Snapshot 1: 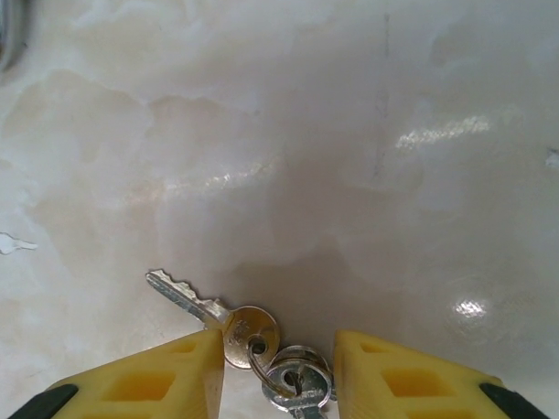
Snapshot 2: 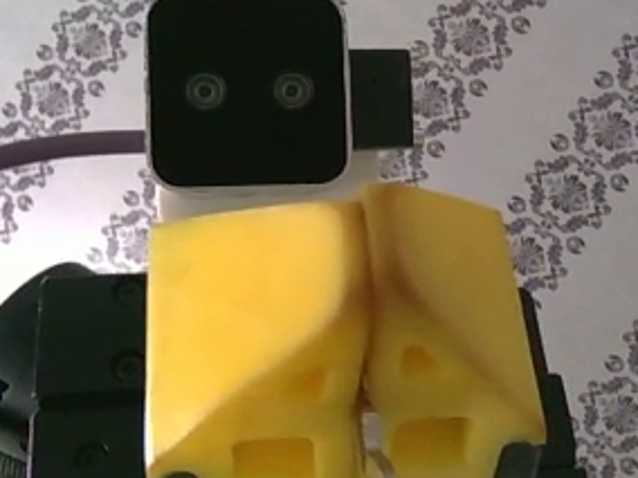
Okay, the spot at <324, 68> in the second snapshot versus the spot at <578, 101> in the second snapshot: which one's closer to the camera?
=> spot at <324, 68> in the second snapshot
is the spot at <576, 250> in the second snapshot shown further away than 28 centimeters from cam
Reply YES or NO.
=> YES
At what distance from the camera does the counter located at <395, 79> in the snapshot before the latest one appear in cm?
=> 8.6
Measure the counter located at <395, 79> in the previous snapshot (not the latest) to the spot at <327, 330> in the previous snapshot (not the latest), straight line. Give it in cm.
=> 6.7
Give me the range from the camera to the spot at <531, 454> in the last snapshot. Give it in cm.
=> 11.2
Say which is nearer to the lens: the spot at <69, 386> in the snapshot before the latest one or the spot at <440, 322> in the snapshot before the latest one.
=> spot at <69, 386> in the snapshot before the latest one
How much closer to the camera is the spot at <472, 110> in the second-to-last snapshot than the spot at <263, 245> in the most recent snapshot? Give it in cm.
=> 2.0
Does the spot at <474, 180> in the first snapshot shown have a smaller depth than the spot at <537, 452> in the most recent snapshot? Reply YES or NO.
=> YES
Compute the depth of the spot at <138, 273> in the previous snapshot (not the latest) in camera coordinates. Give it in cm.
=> 10.5
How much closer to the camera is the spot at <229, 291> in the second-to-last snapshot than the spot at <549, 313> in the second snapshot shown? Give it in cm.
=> 59.3
